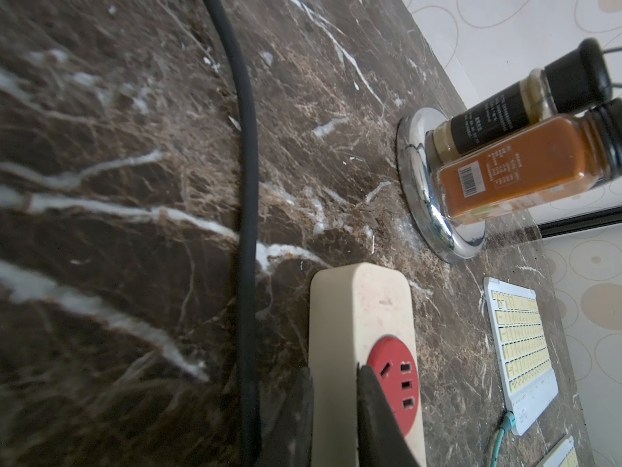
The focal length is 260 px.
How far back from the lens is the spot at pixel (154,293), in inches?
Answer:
3.5 in.
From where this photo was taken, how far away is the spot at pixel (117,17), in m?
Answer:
0.102 m.
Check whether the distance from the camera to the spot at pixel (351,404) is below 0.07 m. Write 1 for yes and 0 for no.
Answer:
0
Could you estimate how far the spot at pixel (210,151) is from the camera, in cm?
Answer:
11.3 cm.
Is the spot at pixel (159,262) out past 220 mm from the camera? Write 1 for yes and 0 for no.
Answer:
0
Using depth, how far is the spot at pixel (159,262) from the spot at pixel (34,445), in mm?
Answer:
48 mm.
